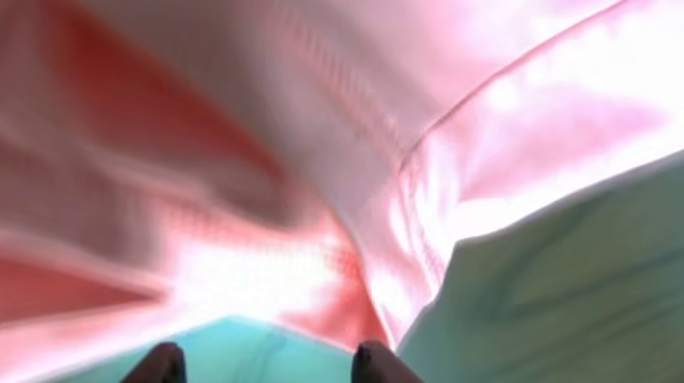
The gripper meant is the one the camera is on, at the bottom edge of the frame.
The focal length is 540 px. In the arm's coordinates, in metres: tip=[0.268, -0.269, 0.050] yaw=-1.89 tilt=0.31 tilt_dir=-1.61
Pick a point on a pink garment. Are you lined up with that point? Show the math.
Pink garment: at (146, 109)
Spot straight below the gripper: (203, 226)
Gap right in the picture ≈ -0.013 m
Gap up in the picture ≈ 0.034 m
Picture right, in the arm's axes = (cos(yaw), sin(yaw)) = (cos(-1.89), sin(-1.89)) = (-0.314, -0.949)
Picture up, in the arm's axes = (-sin(yaw), cos(yaw)) = (0.949, -0.314)
Move = gap right * picture right + gap up * picture up = -0.013 * (-0.314, -0.949) + 0.034 * (0.949, -0.314) = (0.036, 0.002) m
Goal = tip + move = (0.268, -0.269) + (0.036, 0.002) = (0.304, -0.267) m
Length of the move = sqrt(0.036^2 + 0.002^2) = 0.036 m
Lined up (within 0.02 m)? 0.036 >= 0.02, so no
